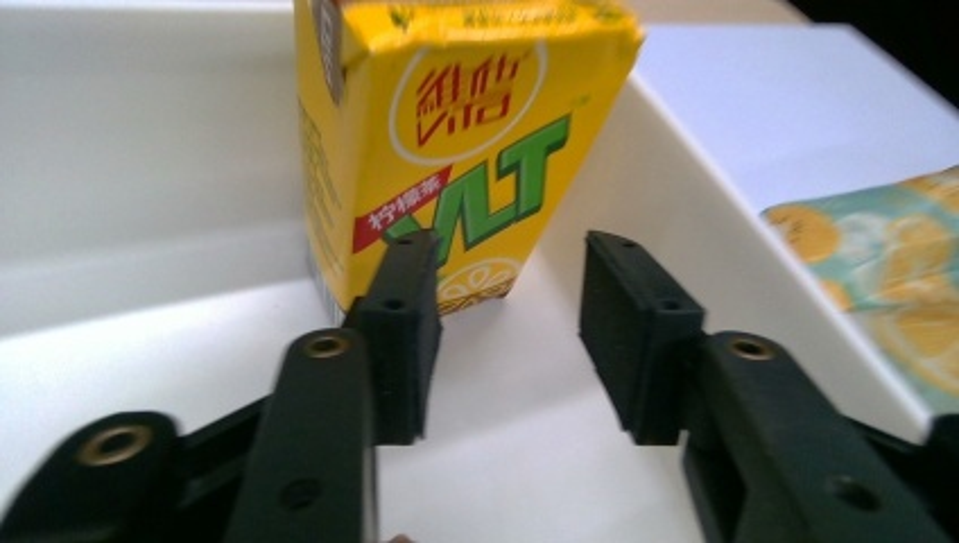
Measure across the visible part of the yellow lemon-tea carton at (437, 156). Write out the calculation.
Physical size ≈ 7.1 cm
Edge pixels: (304, 156), (584, 156)
Size in the image = 584 - 304 = 280 px
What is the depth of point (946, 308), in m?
0.143
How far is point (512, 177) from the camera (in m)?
0.123
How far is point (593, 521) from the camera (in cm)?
14.8
